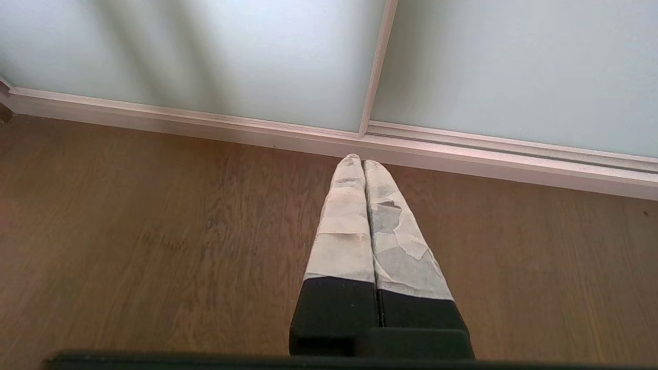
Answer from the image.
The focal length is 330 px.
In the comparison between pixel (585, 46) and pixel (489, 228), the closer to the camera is pixel (585, 46).
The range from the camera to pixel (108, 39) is 60.4 cm.
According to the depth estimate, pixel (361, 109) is 70.7 cm from the camera.
